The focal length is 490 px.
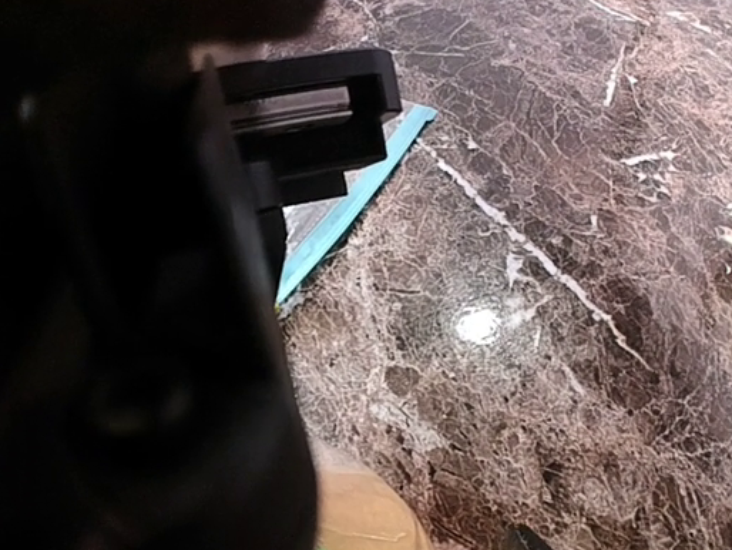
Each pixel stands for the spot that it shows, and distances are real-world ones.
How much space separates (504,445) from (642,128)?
0.221 meters

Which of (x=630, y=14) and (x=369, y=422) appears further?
(x=630, y=14)

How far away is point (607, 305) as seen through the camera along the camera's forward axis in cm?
22.3

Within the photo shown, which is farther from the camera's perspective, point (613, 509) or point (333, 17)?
point (333, 17)

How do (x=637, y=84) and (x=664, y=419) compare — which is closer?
(x=664, y=419)

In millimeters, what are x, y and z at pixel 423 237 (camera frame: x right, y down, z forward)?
(32, -21, 273)

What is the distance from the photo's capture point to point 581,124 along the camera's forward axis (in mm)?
289

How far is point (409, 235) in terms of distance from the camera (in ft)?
0.905

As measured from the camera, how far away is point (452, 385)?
0.223 meters

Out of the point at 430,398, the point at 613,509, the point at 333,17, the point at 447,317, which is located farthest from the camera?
the point at 333,17

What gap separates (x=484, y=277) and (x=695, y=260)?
0.389 feet

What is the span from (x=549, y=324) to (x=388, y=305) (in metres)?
0.083

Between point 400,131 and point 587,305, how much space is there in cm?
16.9

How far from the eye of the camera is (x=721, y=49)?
29.9cm

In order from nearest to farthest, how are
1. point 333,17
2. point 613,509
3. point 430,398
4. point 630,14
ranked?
point 613,509
point 430,398
point 630,14
point 333,17

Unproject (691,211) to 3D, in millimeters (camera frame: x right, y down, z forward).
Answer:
(186, -38, 236)

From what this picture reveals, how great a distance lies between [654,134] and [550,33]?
0.137 metres

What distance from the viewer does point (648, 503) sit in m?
0.169

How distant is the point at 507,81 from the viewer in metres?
0.327

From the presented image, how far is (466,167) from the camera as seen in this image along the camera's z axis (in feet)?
0.959

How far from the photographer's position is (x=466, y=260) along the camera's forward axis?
0.257 metres

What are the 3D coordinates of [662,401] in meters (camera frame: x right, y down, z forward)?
(0.137, 0.056, 0.191)

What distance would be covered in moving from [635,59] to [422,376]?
293mm
